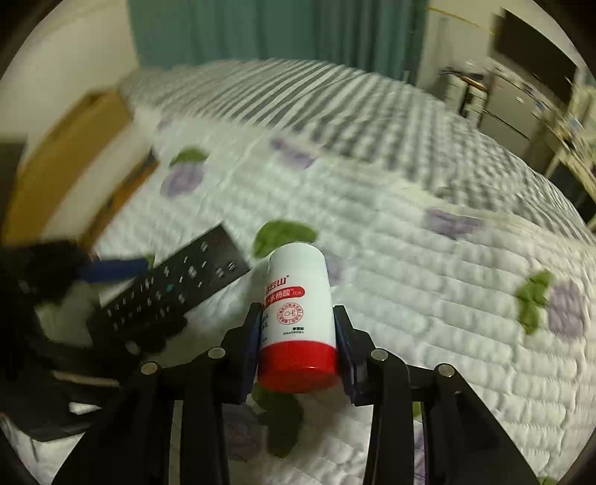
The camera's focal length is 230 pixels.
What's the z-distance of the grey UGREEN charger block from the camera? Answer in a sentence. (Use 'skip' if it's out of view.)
skip

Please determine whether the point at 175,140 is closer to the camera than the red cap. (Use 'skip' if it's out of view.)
no

